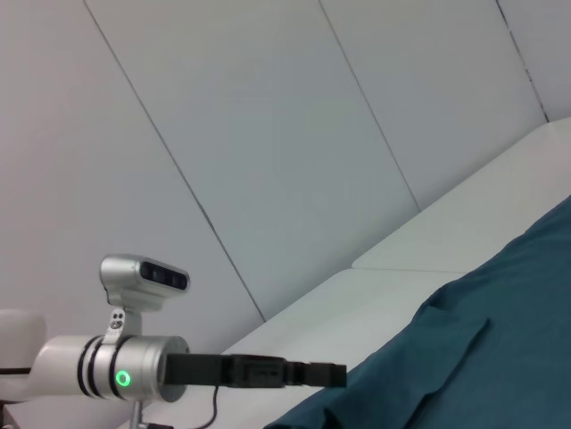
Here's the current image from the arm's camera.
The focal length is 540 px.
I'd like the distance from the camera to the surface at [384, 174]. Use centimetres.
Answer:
106.5 cm
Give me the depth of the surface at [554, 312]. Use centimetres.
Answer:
51.5 cm
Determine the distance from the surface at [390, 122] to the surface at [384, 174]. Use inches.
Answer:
4.0 in
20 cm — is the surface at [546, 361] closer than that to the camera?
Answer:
no
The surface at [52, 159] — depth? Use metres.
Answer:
0.842 m
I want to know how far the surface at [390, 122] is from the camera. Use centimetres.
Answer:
106.8 cm
